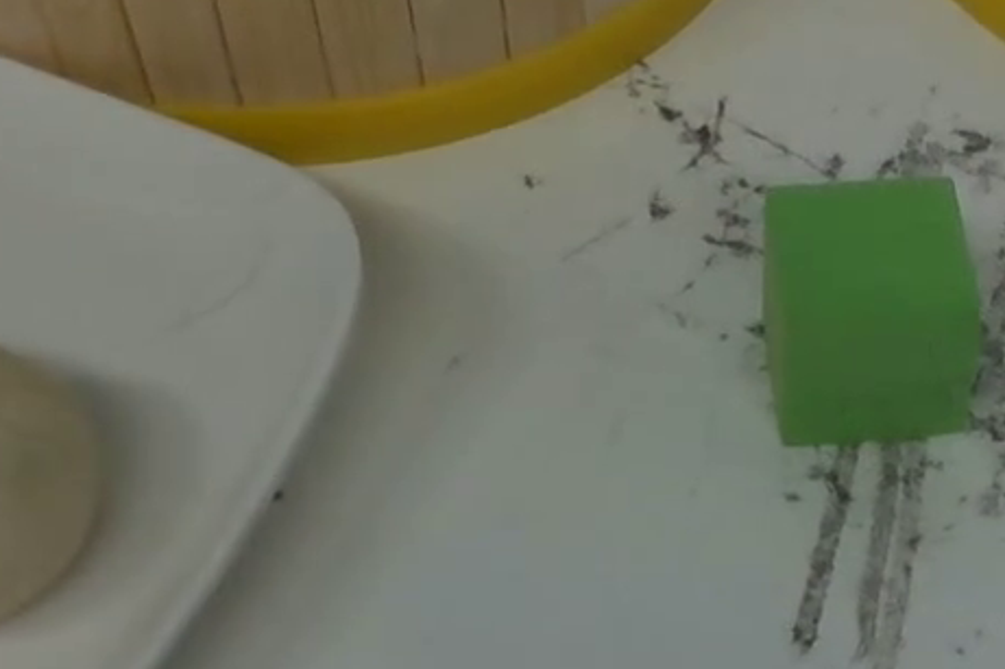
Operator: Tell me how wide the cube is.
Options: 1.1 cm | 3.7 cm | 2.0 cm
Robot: 3.7 cm
